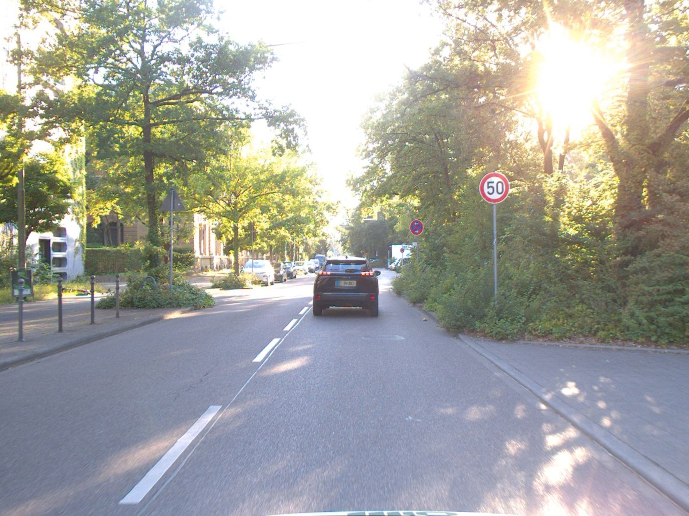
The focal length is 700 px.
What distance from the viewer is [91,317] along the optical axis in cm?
1751

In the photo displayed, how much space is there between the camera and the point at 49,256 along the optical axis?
3555cm

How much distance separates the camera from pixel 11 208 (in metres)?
26.8

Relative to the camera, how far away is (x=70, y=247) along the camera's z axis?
1492 inches

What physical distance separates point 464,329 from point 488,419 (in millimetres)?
7106

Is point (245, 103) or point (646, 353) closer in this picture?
point (646, 353)

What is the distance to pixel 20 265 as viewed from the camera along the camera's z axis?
24628 mm

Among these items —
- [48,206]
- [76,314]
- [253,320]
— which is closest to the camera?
[253,320]

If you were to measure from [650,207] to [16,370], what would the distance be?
11.2 metres

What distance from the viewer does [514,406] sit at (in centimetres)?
715

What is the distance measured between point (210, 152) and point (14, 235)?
964 cm

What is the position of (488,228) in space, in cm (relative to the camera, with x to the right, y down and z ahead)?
(438, -87, 2108)

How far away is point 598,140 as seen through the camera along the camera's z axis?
14619 mm

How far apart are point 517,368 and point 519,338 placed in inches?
125

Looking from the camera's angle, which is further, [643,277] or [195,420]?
[643,277]

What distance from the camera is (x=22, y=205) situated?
26849mm

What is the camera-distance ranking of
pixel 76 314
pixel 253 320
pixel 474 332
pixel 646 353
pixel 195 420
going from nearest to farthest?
1. pixel 195 420
2. pixel 646 353
3. pixel 474 332
4. pixel 253 320
5. pixel 76 314

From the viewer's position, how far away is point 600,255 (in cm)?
1310

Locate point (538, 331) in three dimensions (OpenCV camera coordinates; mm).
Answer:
(3501, 1260, 12426)

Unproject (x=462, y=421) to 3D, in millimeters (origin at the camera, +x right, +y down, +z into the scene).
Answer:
(1129, 1487, 6623)

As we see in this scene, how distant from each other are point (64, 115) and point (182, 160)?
19.0 ft

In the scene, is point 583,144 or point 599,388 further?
point 583,144

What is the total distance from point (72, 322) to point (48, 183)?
12395 mm
